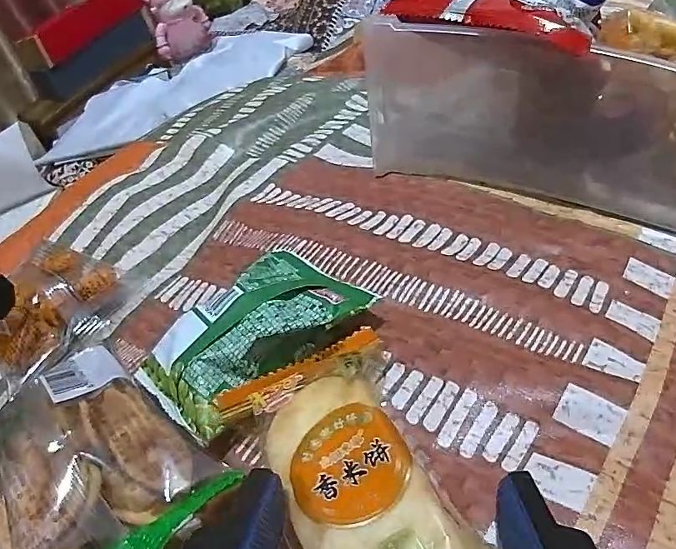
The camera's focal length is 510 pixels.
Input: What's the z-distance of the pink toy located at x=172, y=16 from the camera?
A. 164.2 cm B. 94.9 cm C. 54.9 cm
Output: B. 94.9 cm
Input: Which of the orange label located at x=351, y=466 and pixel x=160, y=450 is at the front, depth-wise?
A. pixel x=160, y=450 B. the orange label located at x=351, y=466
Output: B. the orange label located at x=351, y=466
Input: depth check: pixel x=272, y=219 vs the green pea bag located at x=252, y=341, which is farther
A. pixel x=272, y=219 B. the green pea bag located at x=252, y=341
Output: A. pixel x=272, y=219
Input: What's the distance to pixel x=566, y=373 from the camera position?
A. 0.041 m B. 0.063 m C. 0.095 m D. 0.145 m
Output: D. 0.145 m
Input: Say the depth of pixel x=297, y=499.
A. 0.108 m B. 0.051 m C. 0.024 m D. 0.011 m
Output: A. 0.108 m
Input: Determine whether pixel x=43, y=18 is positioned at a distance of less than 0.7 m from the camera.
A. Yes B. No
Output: B. No
